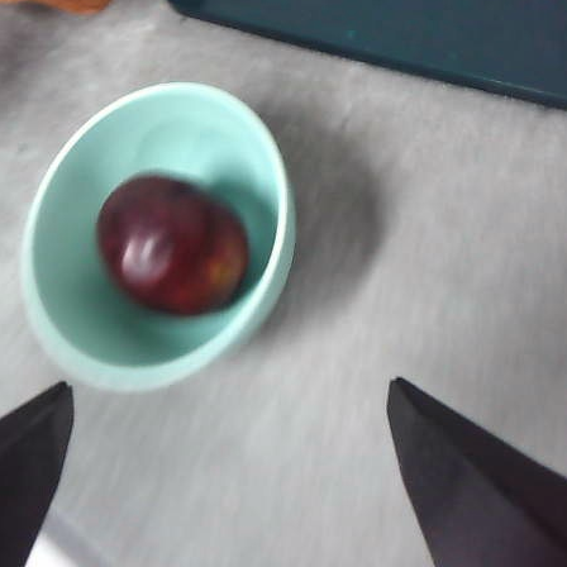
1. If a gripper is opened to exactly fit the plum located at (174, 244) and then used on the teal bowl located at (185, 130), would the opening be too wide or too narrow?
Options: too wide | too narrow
too narrow
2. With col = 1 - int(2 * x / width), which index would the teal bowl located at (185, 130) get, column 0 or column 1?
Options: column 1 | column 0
column 1
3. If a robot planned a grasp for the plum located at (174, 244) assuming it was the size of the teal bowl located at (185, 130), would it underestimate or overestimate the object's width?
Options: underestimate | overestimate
overestimate
